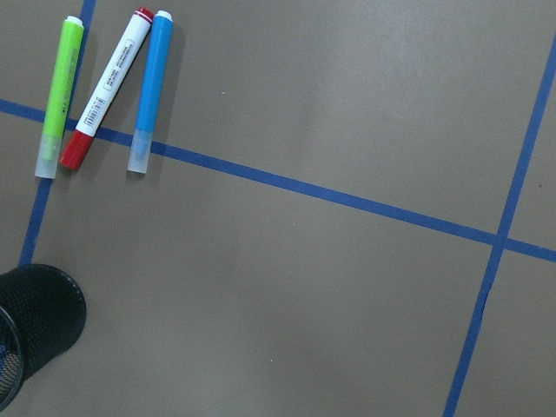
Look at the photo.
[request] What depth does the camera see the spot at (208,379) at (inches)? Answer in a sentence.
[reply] The spot at (208,379) lies at roughly 13.8 inches from the camera.
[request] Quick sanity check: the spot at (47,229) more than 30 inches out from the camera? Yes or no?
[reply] No.
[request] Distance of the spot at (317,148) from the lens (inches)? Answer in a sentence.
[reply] The spot at (317,148) lies at roughly 13.6 inches from the camera.
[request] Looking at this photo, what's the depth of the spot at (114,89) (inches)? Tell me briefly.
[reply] The scene depth at the spot at (114,89) is 12.9 inches.
